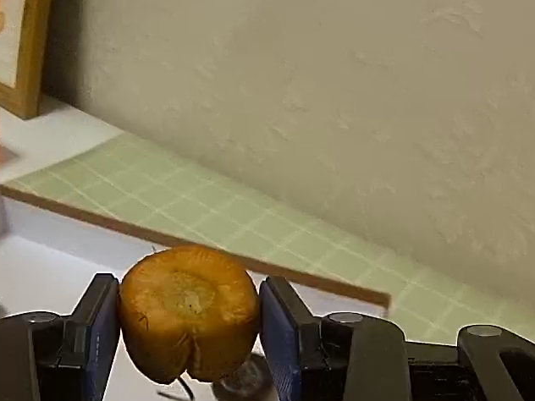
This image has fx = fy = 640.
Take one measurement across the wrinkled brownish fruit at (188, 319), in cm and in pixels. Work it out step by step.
True size ~ 3.1 cm
Opposite edges: (185, 245), (192, 377)
Size in pixels = sqrt((192 - 185)**2 + (377 - 245)**2) = 132 px
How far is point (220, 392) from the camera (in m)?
0.368
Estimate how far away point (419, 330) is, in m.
0.443
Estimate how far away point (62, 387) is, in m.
0.096
